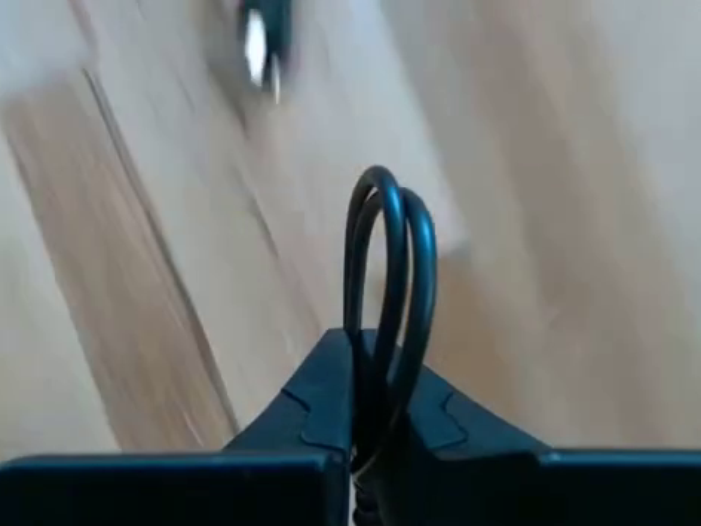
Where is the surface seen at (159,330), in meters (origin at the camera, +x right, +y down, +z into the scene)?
(-0.066, 0.023, 0.161)

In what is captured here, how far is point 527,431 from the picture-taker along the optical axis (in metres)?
0.154

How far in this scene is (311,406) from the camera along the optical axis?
69 millimetres

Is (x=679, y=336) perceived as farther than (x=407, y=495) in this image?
Yes

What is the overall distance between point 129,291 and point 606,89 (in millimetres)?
164

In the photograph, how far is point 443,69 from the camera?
0.150m

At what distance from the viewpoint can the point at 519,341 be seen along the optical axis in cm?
15.3

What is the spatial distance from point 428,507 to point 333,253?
0.102 metres

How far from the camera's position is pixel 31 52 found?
6.30 inches

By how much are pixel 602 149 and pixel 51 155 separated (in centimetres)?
18.0

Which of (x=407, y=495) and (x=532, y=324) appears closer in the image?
(x=407, y=495)

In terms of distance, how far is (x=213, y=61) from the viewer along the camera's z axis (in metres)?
0.156

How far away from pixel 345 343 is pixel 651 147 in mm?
115

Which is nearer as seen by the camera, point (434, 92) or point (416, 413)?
point (416, 413)

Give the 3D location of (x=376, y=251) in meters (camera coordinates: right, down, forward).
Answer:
(0.008, -0.004, 0.156)

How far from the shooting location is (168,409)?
16.3 cm

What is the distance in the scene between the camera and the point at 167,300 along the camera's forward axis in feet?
0.527

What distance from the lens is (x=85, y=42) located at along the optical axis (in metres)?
0.158

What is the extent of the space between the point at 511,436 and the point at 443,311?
9.1 cm

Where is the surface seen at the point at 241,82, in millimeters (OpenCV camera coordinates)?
(-36, -59, 155)

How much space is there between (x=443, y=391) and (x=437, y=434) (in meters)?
0.013
